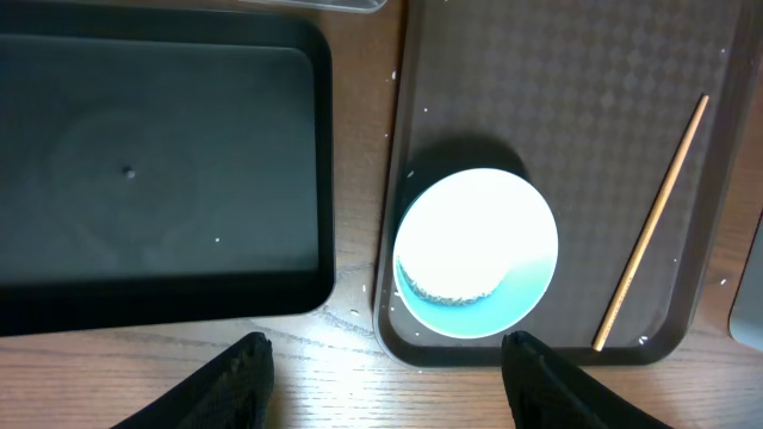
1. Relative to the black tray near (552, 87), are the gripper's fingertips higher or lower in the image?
lower
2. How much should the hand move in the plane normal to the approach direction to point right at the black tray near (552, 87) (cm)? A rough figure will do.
13 right, 3 up
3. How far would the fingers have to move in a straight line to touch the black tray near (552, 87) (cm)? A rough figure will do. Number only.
28
